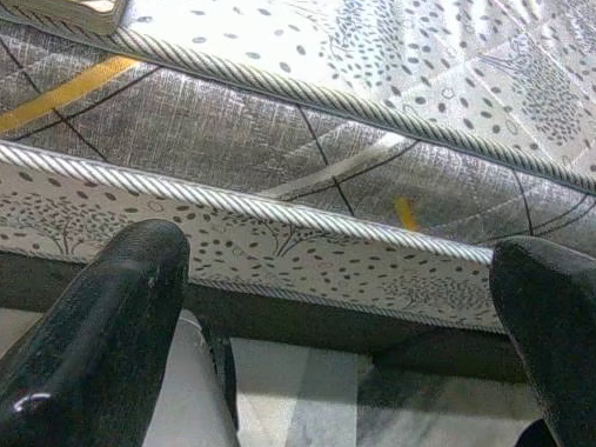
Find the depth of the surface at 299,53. 263mm
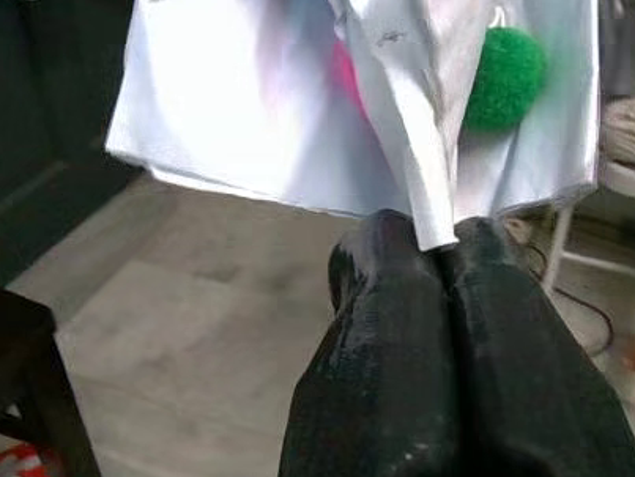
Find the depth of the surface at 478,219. 95mm
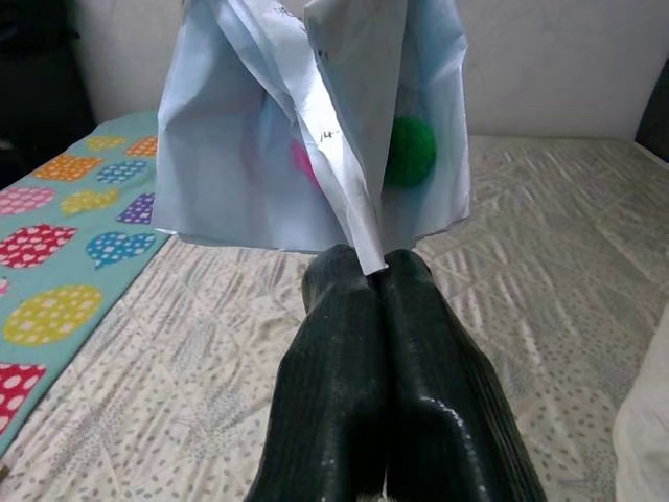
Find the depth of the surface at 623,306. 697mm
